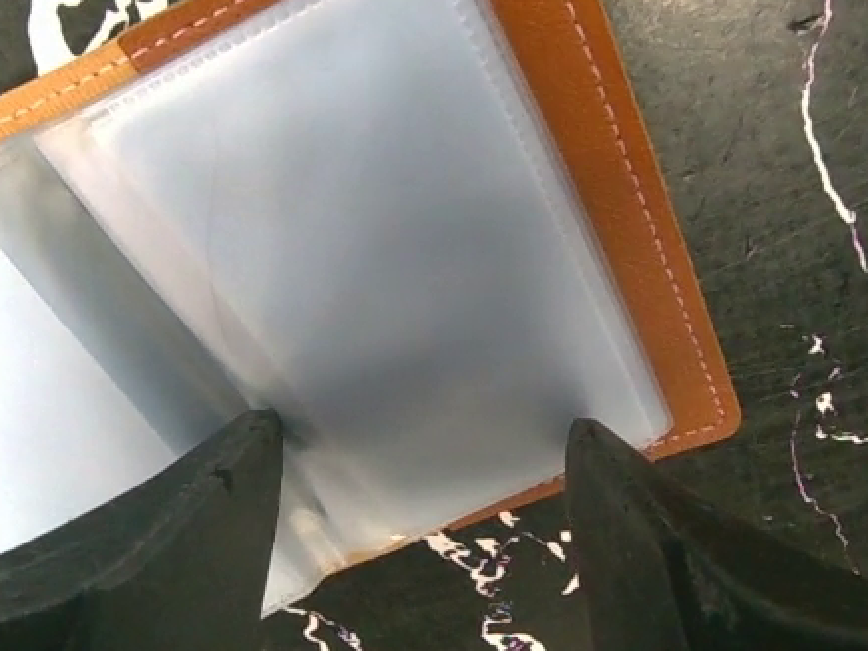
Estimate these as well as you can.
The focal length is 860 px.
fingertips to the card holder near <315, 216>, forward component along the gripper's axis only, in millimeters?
11 mm
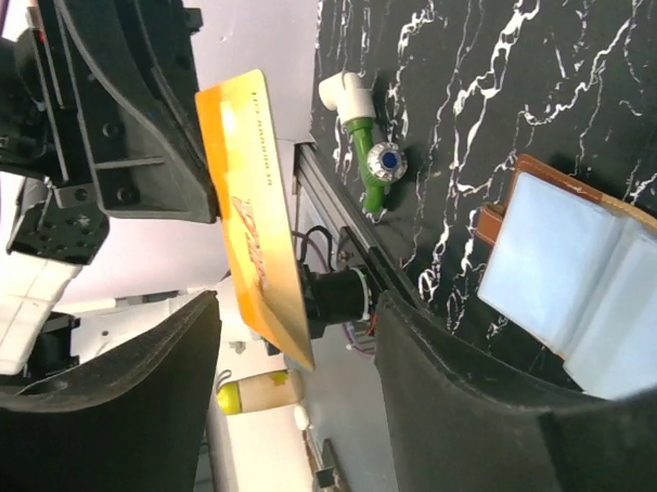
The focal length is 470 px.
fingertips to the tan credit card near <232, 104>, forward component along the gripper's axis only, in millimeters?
40 mm
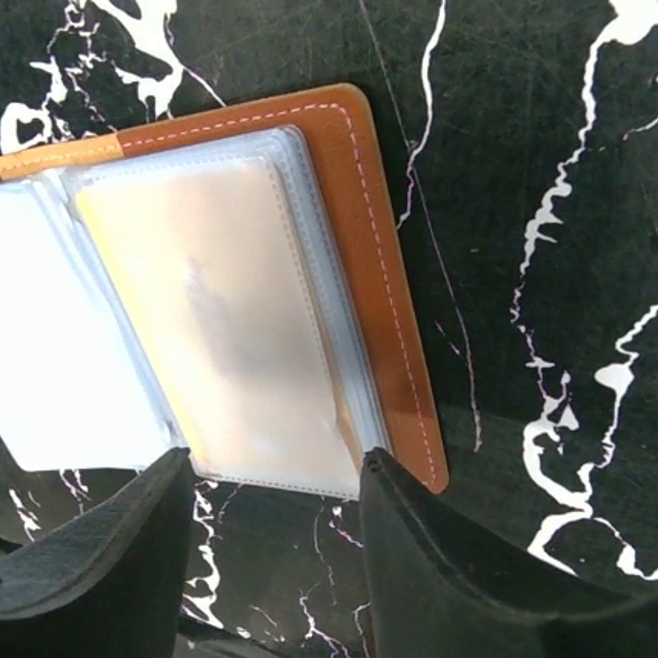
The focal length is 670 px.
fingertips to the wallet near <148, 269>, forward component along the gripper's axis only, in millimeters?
40 mm
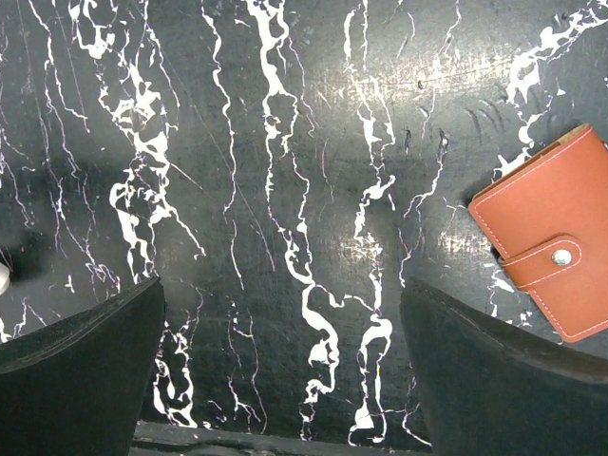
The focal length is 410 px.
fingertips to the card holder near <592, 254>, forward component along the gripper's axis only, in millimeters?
55 mm
